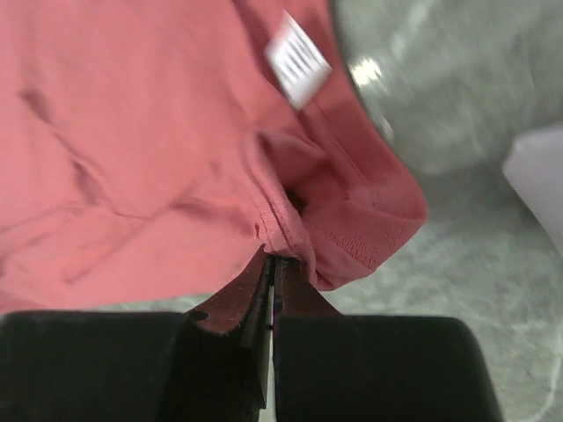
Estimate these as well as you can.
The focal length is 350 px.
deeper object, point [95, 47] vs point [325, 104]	point [95, 47]
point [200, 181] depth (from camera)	21.7 cm
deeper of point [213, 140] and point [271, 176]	point [213, 140]
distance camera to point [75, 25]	21.6 cm
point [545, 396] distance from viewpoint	15.9 cm
